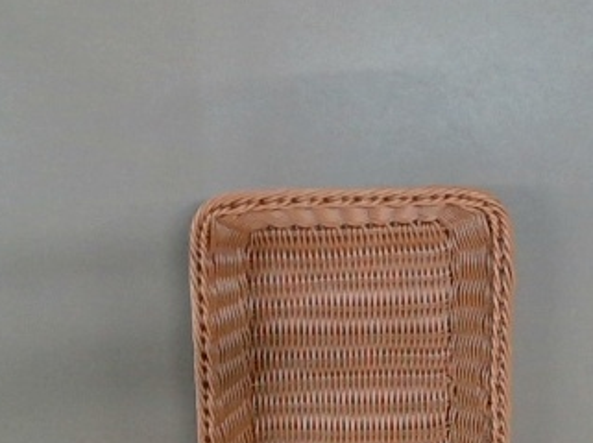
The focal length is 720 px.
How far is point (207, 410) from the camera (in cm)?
55.5
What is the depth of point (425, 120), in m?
0.585
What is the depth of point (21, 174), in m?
0.587
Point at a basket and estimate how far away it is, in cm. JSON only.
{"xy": [351, 307], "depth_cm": 60.0}
